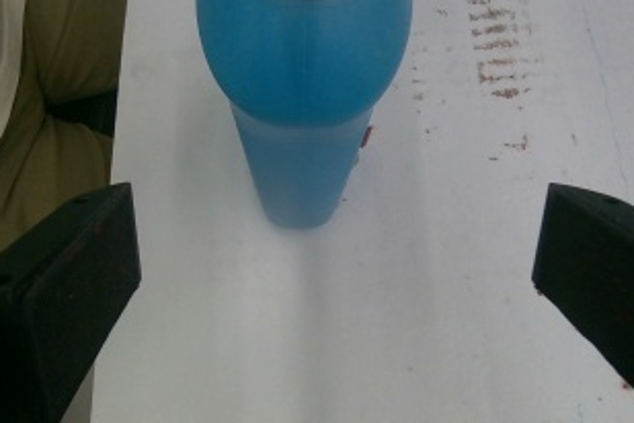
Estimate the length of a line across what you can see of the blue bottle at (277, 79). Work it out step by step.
Physical span ≈ 4.1 cm
Edges: (216, 79), (390, 79)
Span in the image = 390 - 216 = 174 px
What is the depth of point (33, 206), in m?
0.343
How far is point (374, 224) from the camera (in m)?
0.253
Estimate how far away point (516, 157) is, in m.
0.263
